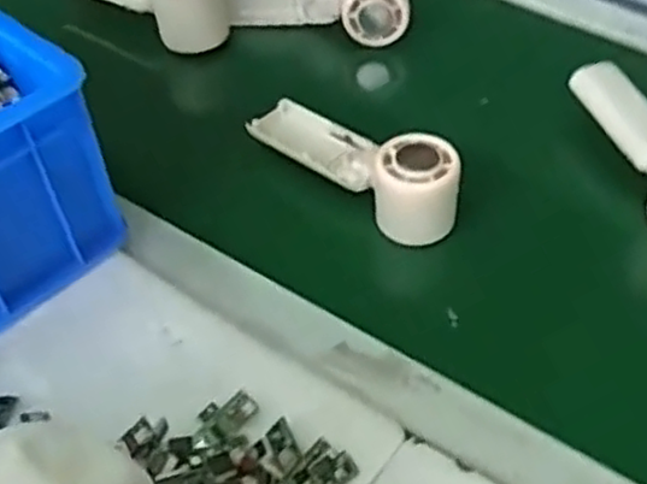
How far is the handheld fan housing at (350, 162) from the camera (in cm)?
57.6
